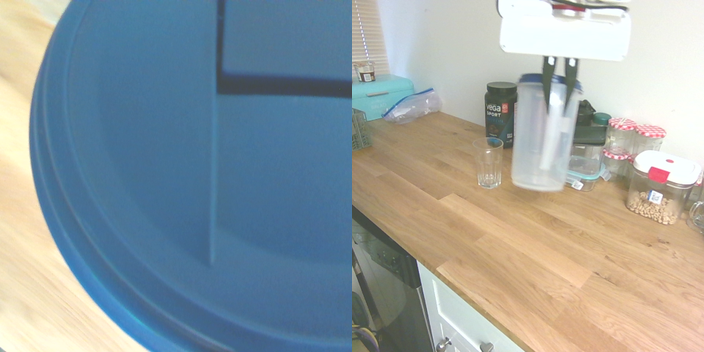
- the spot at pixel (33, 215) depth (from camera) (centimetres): 46.5
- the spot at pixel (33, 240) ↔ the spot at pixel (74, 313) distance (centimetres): 8.6
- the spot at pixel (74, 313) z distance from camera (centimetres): 45.6
